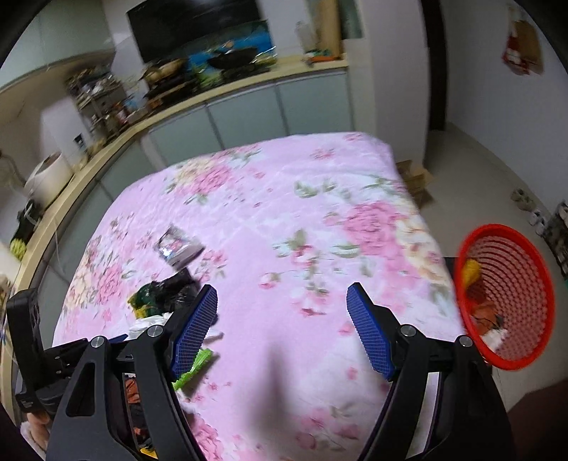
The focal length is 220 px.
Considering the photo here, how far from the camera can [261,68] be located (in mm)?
1075

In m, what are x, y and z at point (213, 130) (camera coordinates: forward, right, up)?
(1.039, -0.368, 0.546)

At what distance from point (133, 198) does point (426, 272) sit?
56.9 centimetres

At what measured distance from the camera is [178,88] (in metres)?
0.91

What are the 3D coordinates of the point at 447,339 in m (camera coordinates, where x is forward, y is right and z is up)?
(0.134, 0.147, -0.094)

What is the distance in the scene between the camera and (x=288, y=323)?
19.4 centimetres

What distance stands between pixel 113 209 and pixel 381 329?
1.934 ft

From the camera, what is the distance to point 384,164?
32.3 cm

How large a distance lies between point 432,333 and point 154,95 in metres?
1.47

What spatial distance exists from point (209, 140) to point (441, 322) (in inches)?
48.27

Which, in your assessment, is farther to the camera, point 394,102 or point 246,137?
point 246,137

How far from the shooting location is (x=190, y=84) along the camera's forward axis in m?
1.01

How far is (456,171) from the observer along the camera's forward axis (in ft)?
4.01

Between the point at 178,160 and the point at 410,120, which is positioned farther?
the point at 178,160

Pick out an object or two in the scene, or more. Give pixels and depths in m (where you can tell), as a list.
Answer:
- kitchen counter (248, 82): 0.882 m
- red mesh basket (525, 283)

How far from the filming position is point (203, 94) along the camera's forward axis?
35.07 inches

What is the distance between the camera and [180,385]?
162 millimetres

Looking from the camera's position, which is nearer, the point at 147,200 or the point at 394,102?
the point at 147,200
